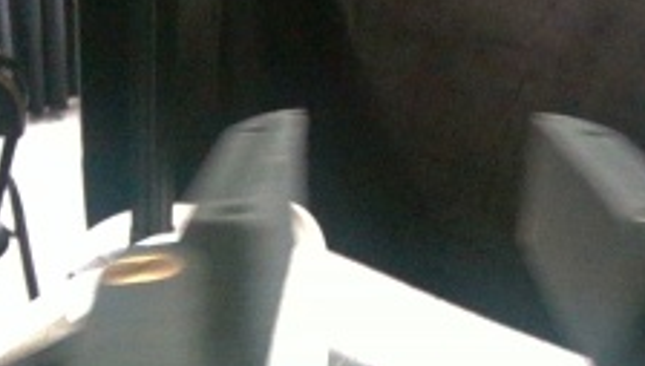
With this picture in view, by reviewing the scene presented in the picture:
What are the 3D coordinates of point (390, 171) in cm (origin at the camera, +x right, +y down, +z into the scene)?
(15.1, -2.7, 137.6)

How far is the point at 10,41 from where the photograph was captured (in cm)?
227.6

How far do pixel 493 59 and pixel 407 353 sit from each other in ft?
2.345

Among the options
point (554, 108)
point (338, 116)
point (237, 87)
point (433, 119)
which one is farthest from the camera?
point (237, 87)

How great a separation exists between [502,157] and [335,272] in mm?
606

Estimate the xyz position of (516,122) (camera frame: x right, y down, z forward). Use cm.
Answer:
(38.3, -11.9, 120.5)

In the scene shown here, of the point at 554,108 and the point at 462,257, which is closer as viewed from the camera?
the point at 554,108

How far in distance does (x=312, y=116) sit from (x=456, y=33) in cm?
38.8

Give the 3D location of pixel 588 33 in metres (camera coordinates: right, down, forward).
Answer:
(0.481, -0.270, 1.084)

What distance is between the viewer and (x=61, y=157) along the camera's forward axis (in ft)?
7.576

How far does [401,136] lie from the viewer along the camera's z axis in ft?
4.382

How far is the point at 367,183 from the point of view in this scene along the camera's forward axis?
141.3cm

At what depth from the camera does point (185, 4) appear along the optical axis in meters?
1.487

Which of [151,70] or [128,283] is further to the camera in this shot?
[151,70]

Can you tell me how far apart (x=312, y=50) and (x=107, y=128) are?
508 mm

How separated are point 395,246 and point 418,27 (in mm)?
497

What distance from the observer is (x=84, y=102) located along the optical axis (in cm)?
139.3

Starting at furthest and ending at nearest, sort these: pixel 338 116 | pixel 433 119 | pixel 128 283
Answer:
pixel 338 116 → pixel 433 119 → pixel 128 283

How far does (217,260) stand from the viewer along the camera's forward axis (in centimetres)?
7.8

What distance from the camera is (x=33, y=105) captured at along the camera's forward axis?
248.5 cm

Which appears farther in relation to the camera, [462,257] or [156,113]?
[156,113]

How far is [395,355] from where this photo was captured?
65.4 centimetres

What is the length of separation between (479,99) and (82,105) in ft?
2.799
